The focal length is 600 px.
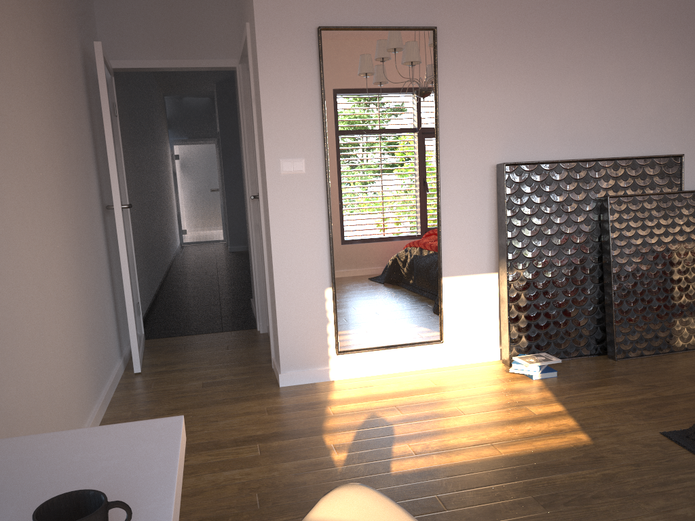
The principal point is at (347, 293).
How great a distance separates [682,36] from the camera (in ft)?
12.4

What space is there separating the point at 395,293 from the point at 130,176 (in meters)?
3.10

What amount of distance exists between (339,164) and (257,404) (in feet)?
4.67

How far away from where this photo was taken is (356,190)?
3469 millimetres

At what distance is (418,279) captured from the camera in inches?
144

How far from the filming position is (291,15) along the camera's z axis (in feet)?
10.6

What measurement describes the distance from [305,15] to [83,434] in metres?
2.78

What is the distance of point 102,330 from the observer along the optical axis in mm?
3524

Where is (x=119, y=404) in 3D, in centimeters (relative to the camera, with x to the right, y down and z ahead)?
(-130, 63, 342)

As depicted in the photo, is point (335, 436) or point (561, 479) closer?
point (561, 479)

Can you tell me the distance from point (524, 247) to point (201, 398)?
212 centimetres

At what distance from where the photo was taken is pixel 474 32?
347 centimetres

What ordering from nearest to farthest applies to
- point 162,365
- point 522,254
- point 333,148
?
1. point 333,148
2. point 522,254
3. point 162,365

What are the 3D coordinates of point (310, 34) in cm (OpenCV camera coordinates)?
(-20, -141, 328)

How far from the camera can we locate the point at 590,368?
3.62 meters

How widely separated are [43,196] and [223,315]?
3095mm

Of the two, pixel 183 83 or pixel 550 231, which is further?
pixel 183 83

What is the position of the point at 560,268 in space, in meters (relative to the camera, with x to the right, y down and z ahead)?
(1.32, -0.15, 3.73)

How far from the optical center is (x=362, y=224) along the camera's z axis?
3.51 meters

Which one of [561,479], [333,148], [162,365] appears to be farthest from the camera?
[162,365]

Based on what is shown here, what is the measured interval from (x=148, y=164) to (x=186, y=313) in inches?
95.3

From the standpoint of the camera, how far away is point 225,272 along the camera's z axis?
328 inches
